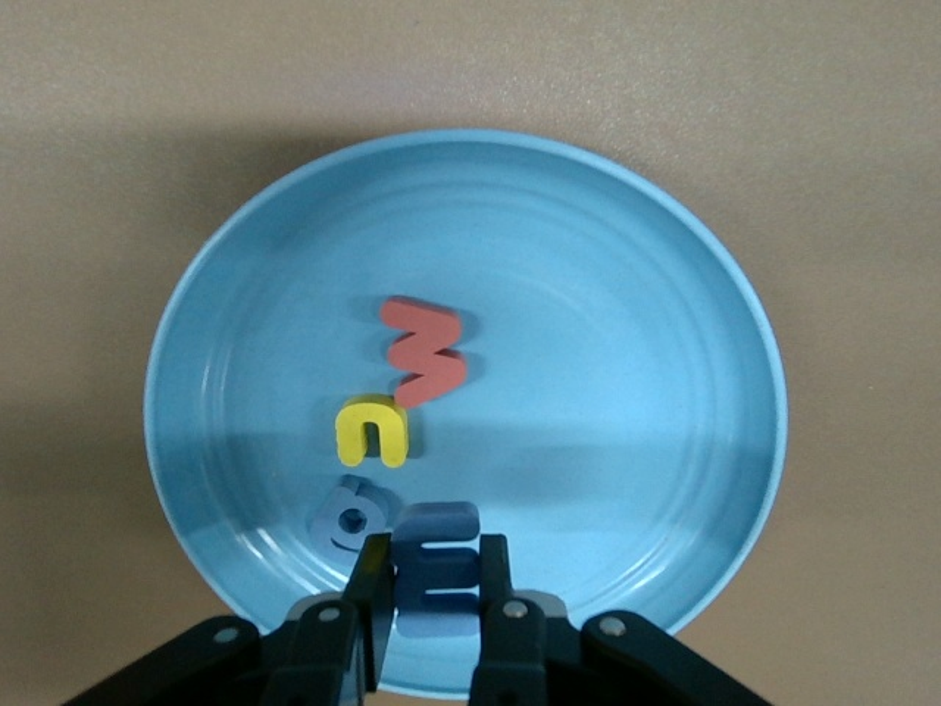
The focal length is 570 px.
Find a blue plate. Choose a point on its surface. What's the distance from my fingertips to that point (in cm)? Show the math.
Where the fingertips would meet: at (436, 562), depth: about 16.4 cm
Blue plate: at (612, 433), depth: about 19.2 cm
Ahead = object depth - fingertip depth = 19.2 - 16.4 = 2.8 cm
Right of the fingertips: about 5.8 cm
Down from the fingertips: about -3.3 cm
Total distance = sqrt(ahead^2 + right^2 + down^2) = sqrt(2.8^2 + 5.8^2 + (-3.3)^2) = 7.2 cm
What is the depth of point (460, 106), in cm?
16.3
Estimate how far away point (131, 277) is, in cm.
18.2
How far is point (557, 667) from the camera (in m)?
0.106
